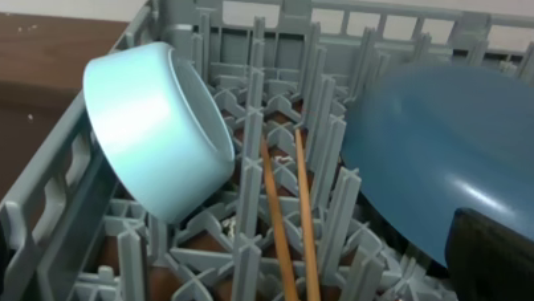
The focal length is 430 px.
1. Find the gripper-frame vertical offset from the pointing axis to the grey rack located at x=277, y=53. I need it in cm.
9.1 cm down
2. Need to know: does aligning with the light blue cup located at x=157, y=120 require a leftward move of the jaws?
yes
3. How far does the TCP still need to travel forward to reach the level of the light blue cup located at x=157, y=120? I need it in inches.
5.2 in
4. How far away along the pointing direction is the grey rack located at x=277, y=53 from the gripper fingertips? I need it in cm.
38.4 cm
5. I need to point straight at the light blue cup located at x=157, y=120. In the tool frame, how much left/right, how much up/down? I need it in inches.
1.5 in to the left, then 1.5 in down
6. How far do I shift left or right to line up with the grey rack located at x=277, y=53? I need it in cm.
5.3 cm to the right
